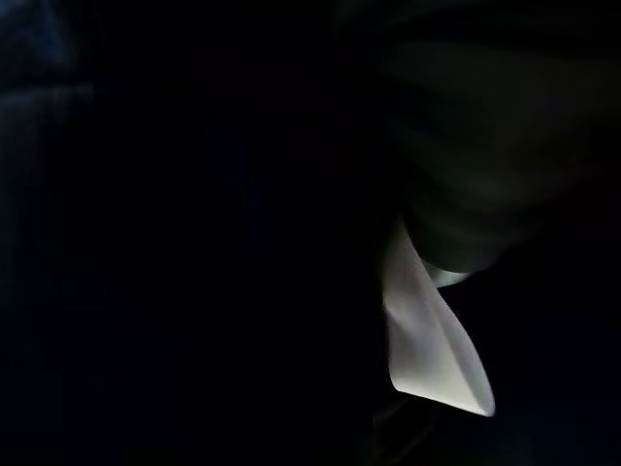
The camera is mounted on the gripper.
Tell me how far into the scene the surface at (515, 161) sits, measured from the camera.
0.061 m.
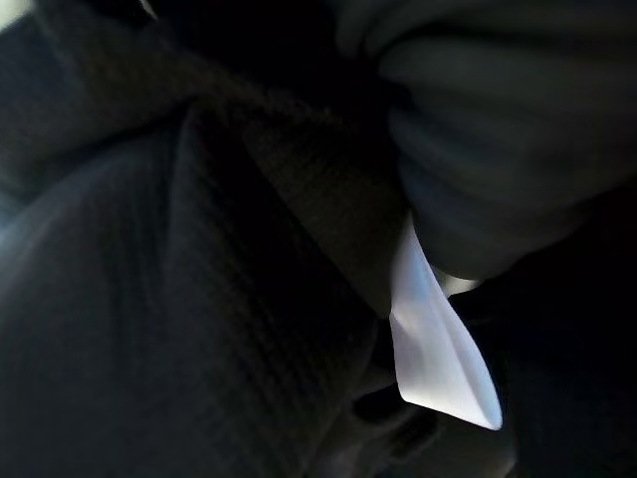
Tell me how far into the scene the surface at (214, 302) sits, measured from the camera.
0.053 m.
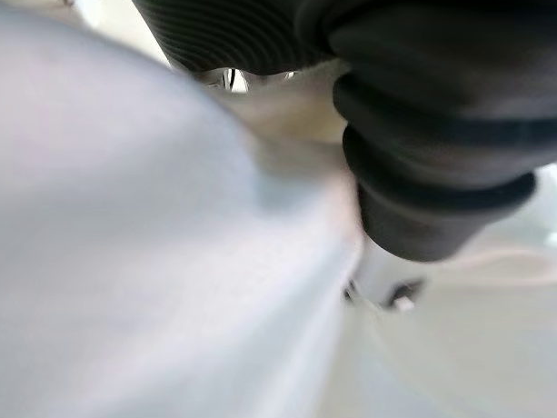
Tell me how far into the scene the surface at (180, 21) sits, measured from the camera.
0.066 m.
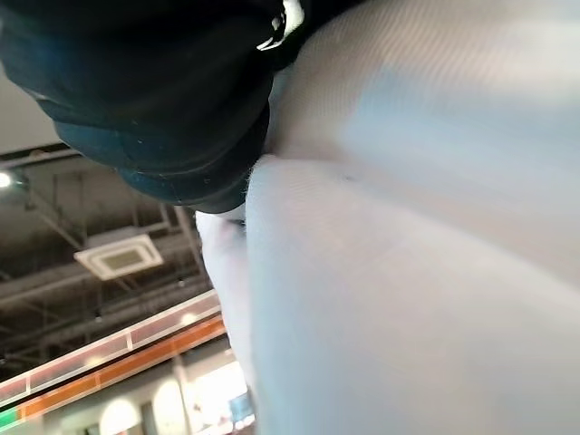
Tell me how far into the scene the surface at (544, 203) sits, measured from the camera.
0.073 m.
